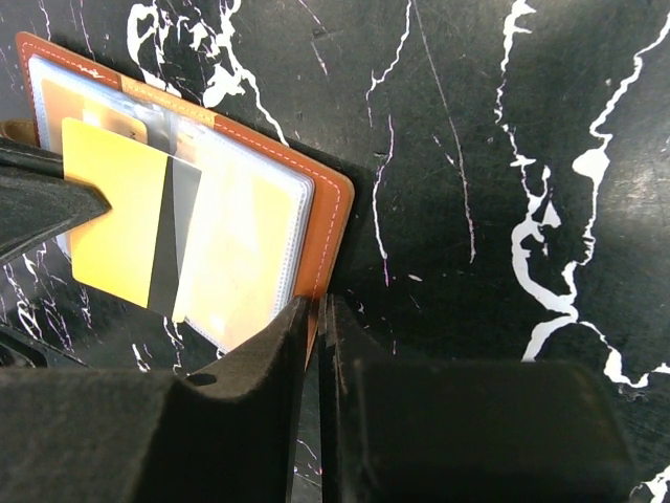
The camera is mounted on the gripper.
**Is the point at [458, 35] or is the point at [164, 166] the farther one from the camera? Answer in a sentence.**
Of the point at [458, 35] and the point at [164, 166], the more remote from the camera is the point at [164, 166].

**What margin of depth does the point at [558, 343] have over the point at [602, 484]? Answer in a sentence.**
Relative to the camera, the point at [558, 343] is deeper than the point at [602, 484] by 8.8 centimetres.

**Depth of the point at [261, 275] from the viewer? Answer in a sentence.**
The distance between the lens and the point at [261, 275] is 14.9 centimetres.

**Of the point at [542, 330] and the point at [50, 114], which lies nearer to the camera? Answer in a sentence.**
For the point at [542, 330] versus the point at [50, 114], closer to the camera is the point at [542, 330].

